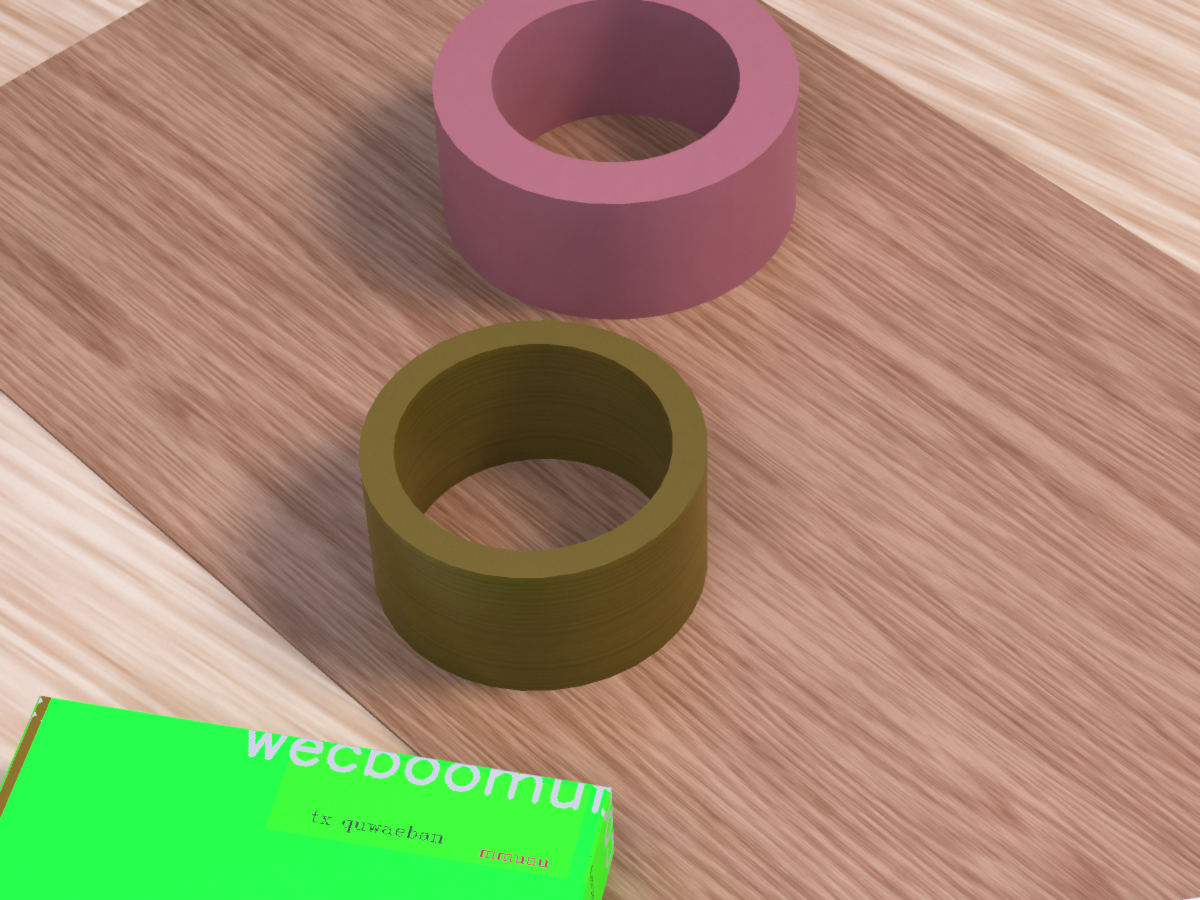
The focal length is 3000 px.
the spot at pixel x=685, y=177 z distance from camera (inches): 34.8
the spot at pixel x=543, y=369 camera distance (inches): 33.4
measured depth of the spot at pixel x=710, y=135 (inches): 35.3
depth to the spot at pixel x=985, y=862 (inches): 30.6
